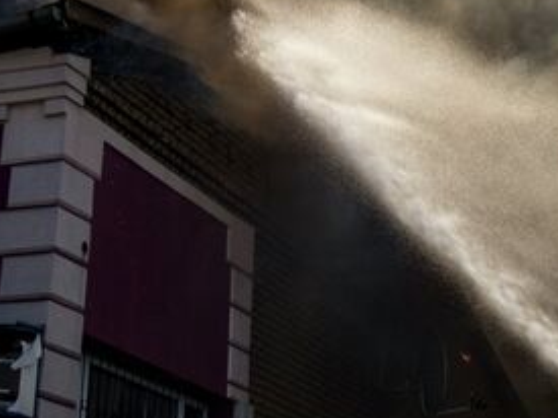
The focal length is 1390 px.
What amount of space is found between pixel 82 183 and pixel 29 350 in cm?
129

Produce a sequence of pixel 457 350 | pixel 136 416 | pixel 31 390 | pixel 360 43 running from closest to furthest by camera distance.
pixel 31 390, pixel 136 416, pixel 360 43, pixel 457 350

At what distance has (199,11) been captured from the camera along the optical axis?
37.0 feet

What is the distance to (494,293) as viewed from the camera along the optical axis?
12711 millimetres

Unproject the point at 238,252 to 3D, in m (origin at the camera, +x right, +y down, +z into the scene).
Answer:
(-0.33, 0.36, 11.69)

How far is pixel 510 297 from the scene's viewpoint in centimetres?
1309

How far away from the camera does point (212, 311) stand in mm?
11208

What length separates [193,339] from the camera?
1086 centimetres

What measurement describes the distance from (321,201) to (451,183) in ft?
3.98

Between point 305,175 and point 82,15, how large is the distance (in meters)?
3.68

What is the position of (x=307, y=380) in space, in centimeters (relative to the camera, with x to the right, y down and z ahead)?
(26, 155, 1267)

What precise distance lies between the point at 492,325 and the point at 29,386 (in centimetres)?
805

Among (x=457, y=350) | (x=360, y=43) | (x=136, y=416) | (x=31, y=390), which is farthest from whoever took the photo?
(x=457, y=350)

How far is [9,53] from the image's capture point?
385 inches

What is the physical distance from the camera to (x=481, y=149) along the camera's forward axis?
519 inches

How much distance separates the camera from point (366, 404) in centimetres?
1387

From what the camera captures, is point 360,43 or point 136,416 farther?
point 360,43

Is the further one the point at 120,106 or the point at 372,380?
the point at 372,380

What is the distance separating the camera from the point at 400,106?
12.4 metres

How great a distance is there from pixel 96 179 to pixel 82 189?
0.21 m

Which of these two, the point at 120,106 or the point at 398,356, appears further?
the point at 398,356

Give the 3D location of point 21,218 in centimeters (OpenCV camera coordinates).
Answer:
(-168, 6, 939)

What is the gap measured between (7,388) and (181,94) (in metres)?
3.19
